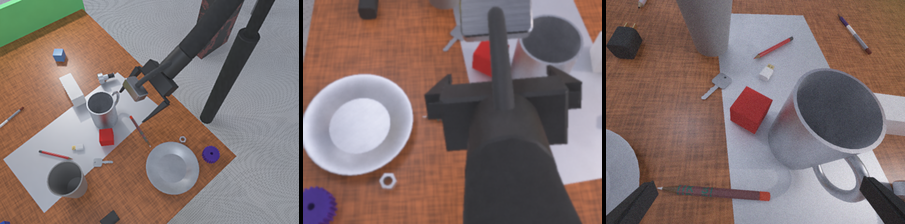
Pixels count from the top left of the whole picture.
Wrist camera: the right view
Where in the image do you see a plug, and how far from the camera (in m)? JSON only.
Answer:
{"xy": [766, 72], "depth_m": 0.253}

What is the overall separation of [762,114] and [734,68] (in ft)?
0.396

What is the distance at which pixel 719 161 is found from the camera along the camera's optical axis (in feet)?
0.621

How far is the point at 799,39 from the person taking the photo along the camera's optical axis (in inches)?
12.67

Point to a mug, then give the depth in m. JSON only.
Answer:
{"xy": [833, 120], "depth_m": 0.186}

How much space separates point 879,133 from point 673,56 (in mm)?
300

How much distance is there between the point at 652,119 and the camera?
20.3cm

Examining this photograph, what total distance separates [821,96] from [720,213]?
175mm

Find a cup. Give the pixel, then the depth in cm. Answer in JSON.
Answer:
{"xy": [707, 21], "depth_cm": 20.3}

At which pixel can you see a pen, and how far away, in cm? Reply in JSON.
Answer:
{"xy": [774, 47], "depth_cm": 28.8}

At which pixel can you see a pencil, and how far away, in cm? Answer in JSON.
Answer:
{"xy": [718, 193], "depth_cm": 16.6}

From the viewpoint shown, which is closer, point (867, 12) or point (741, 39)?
point (741, 39)

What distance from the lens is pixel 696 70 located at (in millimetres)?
249

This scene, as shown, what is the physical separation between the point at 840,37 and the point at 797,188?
34.5cm

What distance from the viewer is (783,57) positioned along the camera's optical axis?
0.290m

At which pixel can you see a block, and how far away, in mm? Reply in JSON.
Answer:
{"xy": [750, 109], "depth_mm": 182}

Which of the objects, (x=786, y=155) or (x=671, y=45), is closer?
(x=786, y=155)

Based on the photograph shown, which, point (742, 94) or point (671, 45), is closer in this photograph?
point (742, 94)

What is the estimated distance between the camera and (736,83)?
0.248m

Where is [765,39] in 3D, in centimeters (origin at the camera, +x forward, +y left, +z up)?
(30.7, -2.1, 15.0)

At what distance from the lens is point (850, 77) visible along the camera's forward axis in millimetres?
140

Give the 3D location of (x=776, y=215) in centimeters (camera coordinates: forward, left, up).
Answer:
(17.0, -2.3, -11.8)

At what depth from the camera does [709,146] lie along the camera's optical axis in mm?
196
